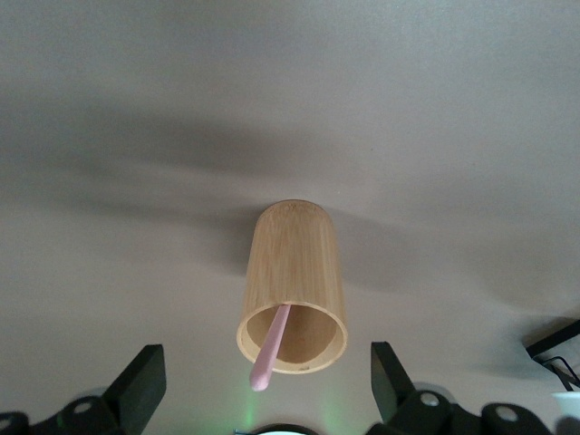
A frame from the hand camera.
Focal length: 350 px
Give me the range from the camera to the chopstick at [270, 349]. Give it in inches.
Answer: 8.2 in
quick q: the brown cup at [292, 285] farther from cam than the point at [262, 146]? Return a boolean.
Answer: false
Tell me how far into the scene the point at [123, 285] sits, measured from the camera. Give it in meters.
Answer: 0.402 m
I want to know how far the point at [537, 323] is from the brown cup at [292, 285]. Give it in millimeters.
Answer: 342 mm
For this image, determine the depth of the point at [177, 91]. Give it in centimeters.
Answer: 27.3 cm
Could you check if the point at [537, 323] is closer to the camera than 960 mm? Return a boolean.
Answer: true
